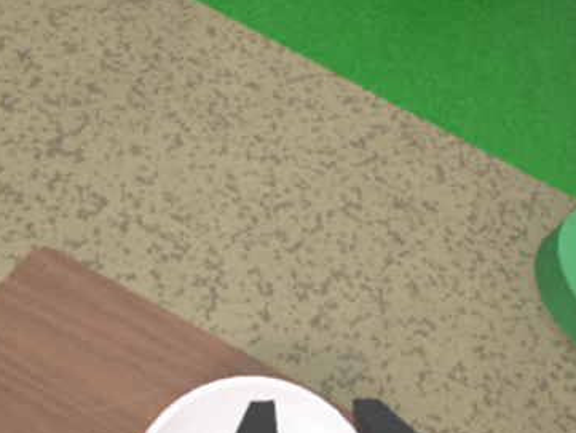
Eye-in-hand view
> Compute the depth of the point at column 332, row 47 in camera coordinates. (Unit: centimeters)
It's roughly 191.8 cm from the lens.
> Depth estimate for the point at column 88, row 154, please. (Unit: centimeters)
Close to 33.0 cm.
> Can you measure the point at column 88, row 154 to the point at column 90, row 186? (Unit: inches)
Best guess: 0.9 in.
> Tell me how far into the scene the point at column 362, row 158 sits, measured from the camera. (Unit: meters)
It's 0.377 m away.
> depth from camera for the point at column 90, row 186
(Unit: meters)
It's about 0.317 m away.
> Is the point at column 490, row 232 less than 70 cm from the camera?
Yes.
